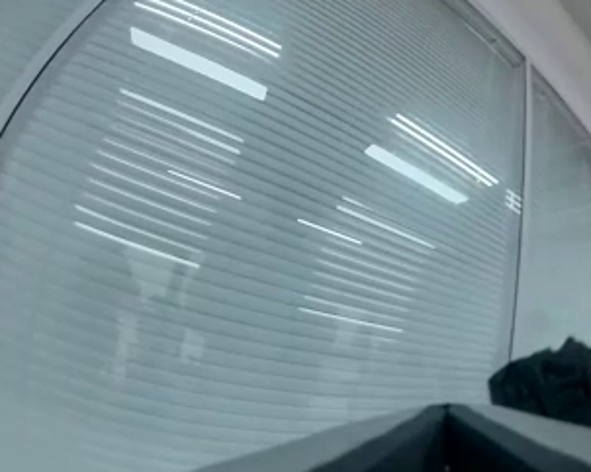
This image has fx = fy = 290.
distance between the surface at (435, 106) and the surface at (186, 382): 37.9 in
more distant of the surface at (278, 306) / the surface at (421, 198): the surface at (421, 198)
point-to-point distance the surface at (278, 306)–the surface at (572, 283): 46.0 in
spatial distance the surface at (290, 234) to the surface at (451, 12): 45.4 in
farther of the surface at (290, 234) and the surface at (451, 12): the surface at (451, 12)
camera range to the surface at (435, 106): 32.4 in
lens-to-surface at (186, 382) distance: 21.7 in
